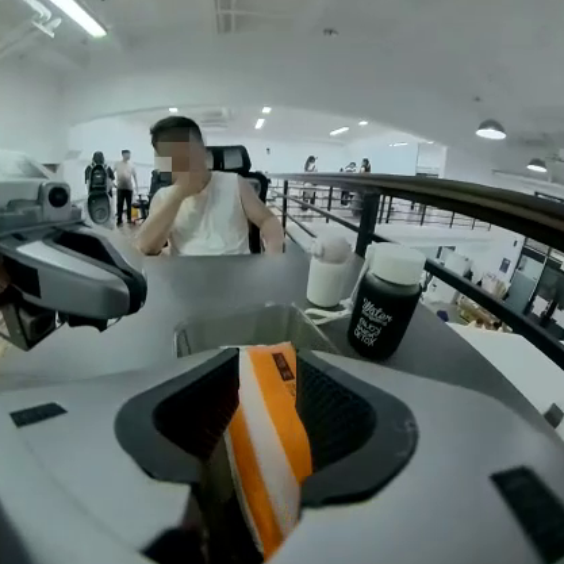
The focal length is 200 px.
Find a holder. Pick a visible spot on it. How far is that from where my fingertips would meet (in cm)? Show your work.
Where the fingertips would meet: pixel (252, 351), depth ~ 10.7 cm
Holder: pixel (230, 325), depth ~ 20.8 cm
Ahead = object depth - fingertip depth = 20.8 - 10.7 = 10.1 cm
Right of the fingertips ~ -3.0 cm
Down from the fingertips ~ 2.1 cm
Total distance = sqrt(ahead**2 + right**2 + down**2) = sqrt(10.1**2 + (-3.0)**2 + 2.1**2) = 10.7 cm
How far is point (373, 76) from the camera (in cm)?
241.1
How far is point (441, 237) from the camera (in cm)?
369.8
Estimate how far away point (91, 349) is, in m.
0.24
